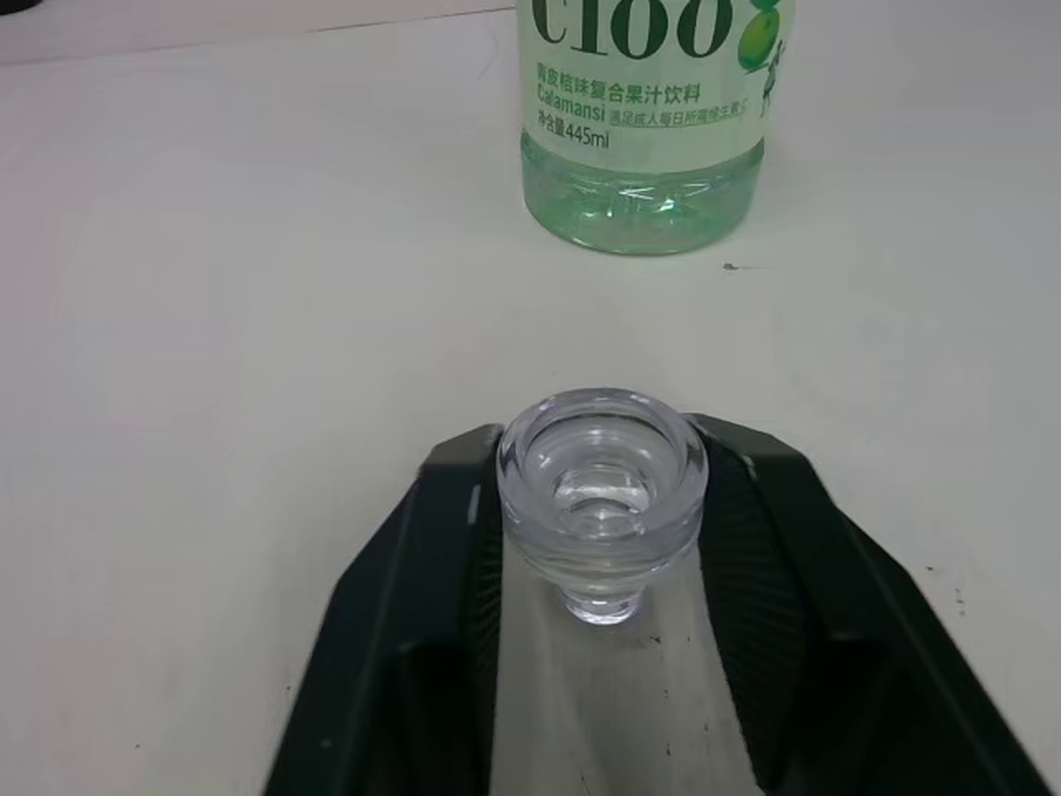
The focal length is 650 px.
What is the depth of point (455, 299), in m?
0.153
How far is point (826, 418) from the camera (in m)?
0.125
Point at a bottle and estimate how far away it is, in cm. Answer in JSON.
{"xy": [647, 92], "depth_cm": 13.6}
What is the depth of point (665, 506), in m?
0.082
